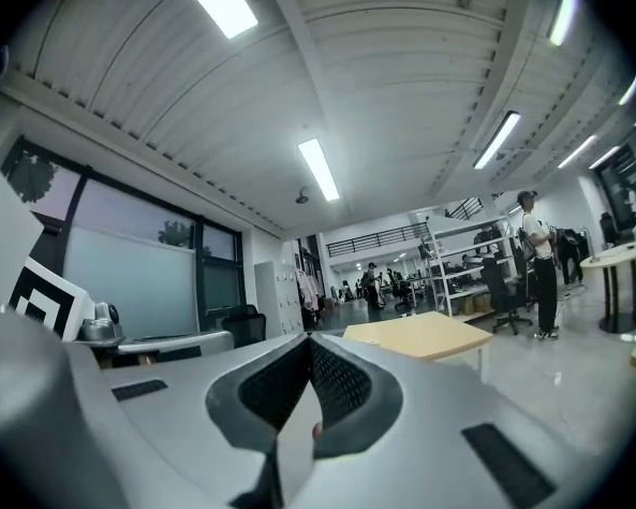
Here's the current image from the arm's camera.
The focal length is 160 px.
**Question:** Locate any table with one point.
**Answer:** x=430, y=335

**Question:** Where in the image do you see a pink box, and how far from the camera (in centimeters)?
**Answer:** This image doesn't seem to have a pink box in it.

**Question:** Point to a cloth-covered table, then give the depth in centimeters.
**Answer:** No cloth-covered table in view, so I can't say.

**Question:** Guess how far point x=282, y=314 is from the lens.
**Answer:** Maybe 253cm.

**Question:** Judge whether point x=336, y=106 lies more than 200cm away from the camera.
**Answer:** No.

